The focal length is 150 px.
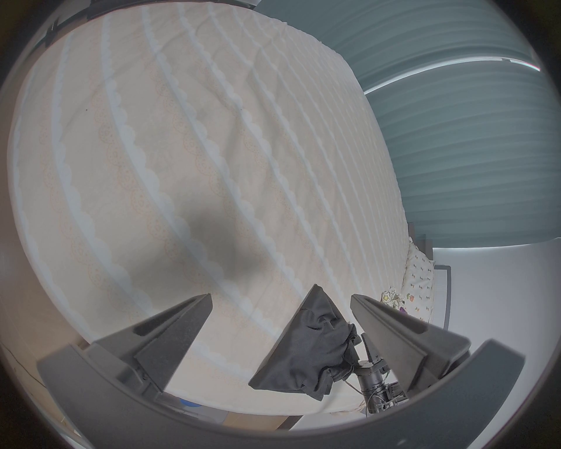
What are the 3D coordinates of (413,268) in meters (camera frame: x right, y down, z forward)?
(1.141, 0.370, 1.008)

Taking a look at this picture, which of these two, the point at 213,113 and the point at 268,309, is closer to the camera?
the point at 213,113

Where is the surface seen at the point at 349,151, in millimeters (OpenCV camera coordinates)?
(201, -214, 391)

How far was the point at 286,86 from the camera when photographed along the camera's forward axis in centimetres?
24.3

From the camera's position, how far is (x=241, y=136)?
18.0cm

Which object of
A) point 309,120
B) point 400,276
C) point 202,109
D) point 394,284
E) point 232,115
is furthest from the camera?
point 400,276

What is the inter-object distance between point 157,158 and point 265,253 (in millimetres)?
166

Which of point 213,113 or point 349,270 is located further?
point 349,270

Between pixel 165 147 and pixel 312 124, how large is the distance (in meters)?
0.28

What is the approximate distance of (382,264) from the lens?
0.54m

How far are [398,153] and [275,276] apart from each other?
1.57 meters

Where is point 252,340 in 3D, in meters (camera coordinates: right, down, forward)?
(-0.037, 0.156, 0.172)

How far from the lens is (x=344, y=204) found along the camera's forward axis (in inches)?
13.44

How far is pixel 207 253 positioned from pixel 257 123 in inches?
7.44

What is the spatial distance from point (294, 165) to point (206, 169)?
143 mm

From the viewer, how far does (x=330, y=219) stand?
29.9cm

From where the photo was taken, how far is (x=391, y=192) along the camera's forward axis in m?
0.75

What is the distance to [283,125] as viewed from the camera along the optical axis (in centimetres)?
22.9

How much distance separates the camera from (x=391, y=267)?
0.67 metres

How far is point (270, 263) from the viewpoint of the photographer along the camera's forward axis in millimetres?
200

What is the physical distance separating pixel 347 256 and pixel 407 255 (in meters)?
1.28

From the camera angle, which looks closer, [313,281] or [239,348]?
[239,348]

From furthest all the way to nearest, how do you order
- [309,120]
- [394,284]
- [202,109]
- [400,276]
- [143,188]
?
[400,276]
[394,284]
[309,120]
[202,109]
[143,188]
